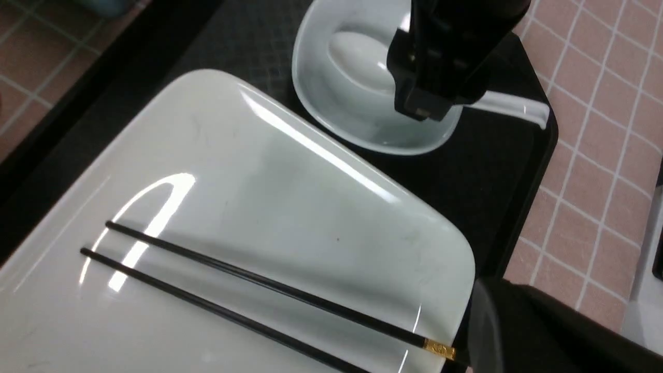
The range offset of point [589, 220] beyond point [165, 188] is 3 in.
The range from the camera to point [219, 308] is 11 in.
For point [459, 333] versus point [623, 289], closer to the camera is point [459, 333].
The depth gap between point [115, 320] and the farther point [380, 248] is 2 in.
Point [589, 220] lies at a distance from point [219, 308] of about 11 in.
